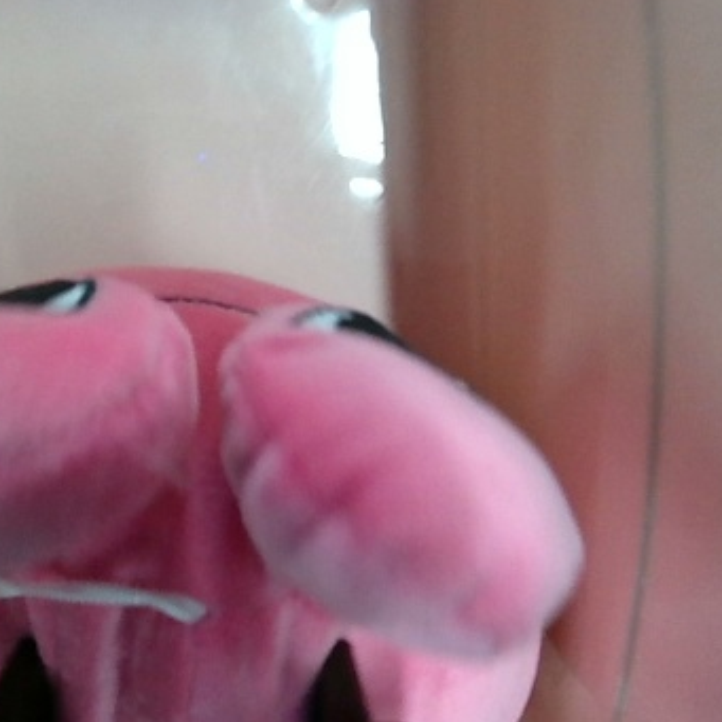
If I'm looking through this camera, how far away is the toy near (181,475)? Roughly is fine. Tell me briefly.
That's 13 cm.
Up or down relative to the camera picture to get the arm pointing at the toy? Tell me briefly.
Direction: up.
